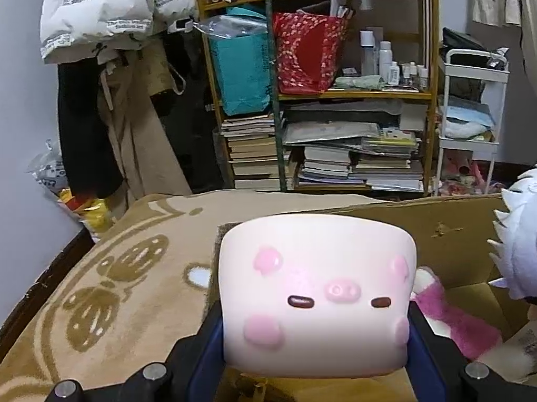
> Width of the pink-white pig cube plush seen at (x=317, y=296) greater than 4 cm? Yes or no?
Yes
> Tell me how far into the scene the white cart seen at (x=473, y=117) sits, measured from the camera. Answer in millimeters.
886 mm
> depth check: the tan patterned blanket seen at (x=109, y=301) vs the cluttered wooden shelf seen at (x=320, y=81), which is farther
The cluttered wooden shelf
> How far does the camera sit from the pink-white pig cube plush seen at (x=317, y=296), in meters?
0.091 m
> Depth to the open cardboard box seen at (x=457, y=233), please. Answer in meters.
0.249 m
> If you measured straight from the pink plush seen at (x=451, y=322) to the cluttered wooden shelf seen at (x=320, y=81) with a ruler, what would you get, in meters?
0.840 m
